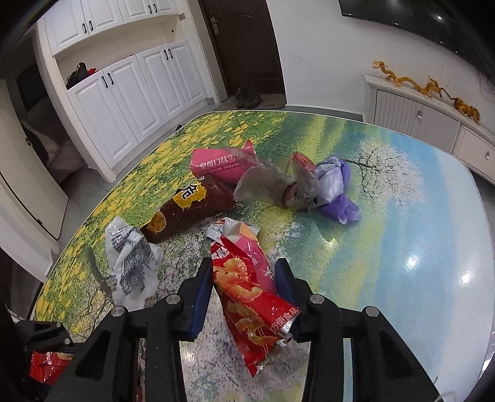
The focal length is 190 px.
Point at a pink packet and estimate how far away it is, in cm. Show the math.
Location: (217, 165)
Edges: (191, 172), (262, 159)
Span in pixels = sqrt((262 - 191)**2 + (172 - 159)**2) = 72 px
Real span ~ 7.4 cm
Depth = focal length * real span / span in pixels = 190 * 7.4 / 72 = 19.5 cm
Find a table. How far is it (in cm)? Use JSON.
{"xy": [402, 216], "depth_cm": 13.0}
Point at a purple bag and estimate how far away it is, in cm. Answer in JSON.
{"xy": [337, 191], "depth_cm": 13.5}
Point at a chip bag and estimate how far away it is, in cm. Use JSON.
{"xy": [247, 291], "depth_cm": 8.6}
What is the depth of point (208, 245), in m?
0.161
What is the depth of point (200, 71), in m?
1.689
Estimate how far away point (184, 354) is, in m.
0.104
